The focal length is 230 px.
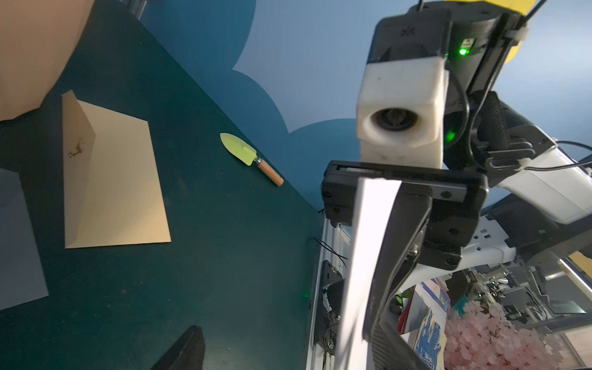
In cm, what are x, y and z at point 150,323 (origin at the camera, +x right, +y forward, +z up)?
(-16.3, 25.1, -14.5)

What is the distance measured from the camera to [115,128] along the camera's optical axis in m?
0.341

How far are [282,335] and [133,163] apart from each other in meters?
0.340

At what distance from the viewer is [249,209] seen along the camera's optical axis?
0.473 metres

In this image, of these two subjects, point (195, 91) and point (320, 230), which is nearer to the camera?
point (195, 91)

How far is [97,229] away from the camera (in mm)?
257

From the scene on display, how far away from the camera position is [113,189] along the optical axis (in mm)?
293

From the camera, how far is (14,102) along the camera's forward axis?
0.228 m

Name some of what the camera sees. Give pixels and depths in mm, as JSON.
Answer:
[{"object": "smooth tan paper envelope", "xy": [118, 186], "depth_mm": 301}]

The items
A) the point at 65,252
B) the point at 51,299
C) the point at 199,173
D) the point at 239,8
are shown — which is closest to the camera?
the point at 51,299

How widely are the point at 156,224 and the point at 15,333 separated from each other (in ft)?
0.501

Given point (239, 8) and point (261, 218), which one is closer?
point (261, 218)

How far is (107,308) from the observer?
0.230 m

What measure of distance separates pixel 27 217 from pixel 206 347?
0.230m

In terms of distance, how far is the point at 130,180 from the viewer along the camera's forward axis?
0.316 meters

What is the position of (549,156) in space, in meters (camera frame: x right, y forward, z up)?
(0.256, 0.244, 0.027)

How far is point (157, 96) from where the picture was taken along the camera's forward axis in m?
0.446

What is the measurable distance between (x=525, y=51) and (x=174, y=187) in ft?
2.367
